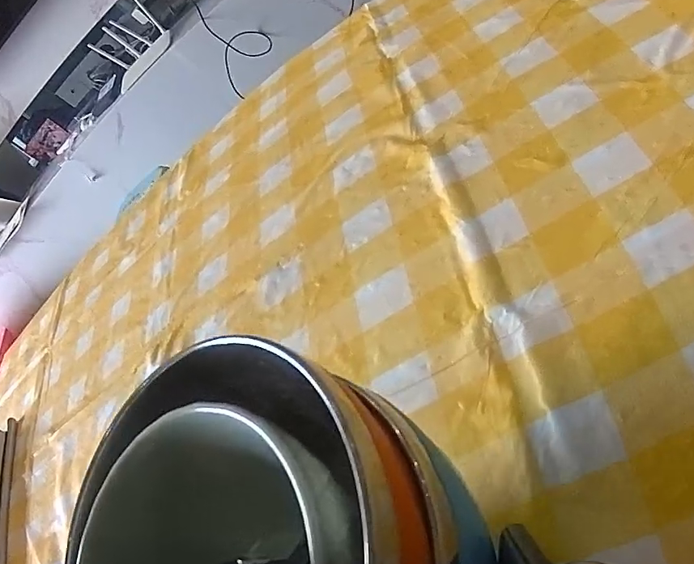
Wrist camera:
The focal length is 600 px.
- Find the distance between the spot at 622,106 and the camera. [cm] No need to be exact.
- Roughly 25 cm.
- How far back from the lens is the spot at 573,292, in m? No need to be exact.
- Roughly 0.22 m.
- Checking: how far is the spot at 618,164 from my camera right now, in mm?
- Roughly 234 mm.
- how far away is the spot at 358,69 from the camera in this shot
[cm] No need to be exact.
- Roughly 42 cm.
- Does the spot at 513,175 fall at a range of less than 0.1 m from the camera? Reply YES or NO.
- NO.
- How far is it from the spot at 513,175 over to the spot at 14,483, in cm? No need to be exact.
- Roughly 50 cm.
